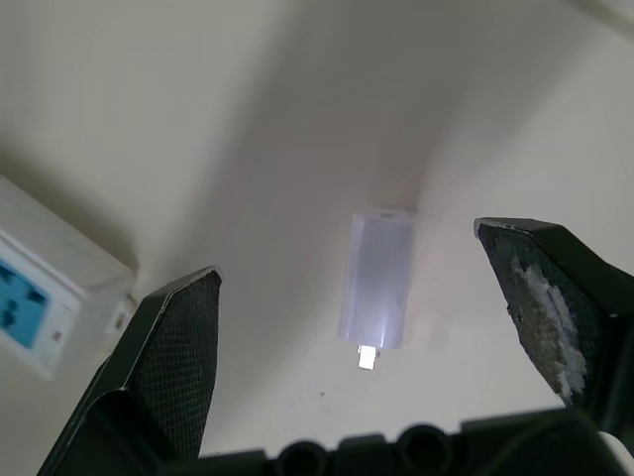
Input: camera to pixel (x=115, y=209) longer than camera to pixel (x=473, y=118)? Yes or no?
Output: Yes
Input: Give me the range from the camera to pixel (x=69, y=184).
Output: About 195mm.
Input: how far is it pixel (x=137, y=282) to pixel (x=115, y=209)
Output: They're about 37mm apart.
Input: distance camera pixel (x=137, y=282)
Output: It's roughly 191mm from the lens.
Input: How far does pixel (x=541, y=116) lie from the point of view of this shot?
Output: That's 145mm.
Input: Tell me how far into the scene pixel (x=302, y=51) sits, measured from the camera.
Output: The depth is 165mm.
